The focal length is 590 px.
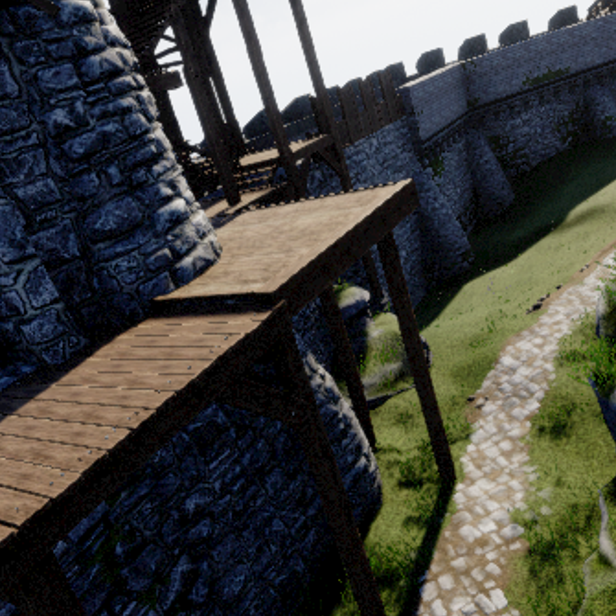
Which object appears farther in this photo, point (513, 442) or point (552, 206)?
point (552, 206)

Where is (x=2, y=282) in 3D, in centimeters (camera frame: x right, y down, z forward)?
(-401, -36, 756)

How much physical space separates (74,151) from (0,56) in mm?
1507

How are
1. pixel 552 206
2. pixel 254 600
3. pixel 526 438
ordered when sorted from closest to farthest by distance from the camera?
pixel 254 600
pixel 526 438
pixel 552 206

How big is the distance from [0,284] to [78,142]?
2274 millimetres

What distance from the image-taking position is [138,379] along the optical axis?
657 centimetres

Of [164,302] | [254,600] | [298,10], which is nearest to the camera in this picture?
[164,302]

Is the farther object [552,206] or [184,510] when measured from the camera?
[552,206]

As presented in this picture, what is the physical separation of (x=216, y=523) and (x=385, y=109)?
66.6 feet

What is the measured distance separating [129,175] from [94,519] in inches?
197

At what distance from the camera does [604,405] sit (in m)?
9.01

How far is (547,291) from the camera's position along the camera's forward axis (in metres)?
20.1

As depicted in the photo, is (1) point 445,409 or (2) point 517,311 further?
(2) point 517,311

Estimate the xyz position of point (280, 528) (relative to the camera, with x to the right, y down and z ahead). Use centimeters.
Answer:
(-49, 372, 1029)

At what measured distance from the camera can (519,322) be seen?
1757cm

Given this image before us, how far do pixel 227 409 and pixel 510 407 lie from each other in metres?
7.39

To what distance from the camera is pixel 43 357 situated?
7.89m

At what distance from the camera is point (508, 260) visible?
27.0 metres

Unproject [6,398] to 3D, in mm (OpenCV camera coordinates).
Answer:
(-3767, 1100, 7272)

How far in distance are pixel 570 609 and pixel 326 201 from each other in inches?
313

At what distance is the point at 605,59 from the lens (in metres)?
34.3

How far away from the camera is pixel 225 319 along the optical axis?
7601 millimetres

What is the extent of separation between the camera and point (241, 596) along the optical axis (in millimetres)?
9589
